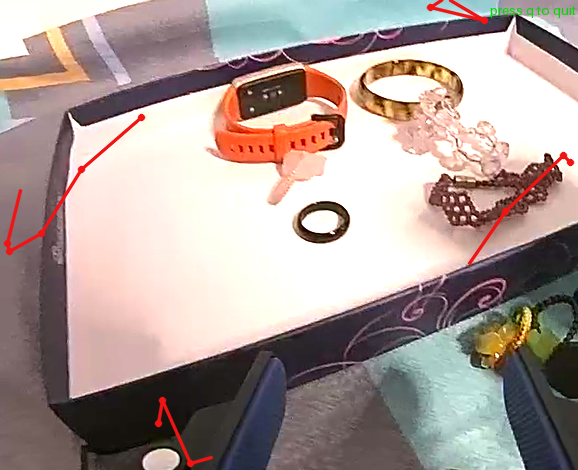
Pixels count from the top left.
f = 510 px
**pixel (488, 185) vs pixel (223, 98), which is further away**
Pixel (223, 98)

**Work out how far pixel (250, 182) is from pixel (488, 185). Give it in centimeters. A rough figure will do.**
11 centimetres

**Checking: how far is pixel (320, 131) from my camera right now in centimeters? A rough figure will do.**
24 centimetres

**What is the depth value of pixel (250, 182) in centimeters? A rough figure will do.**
24 centimetres

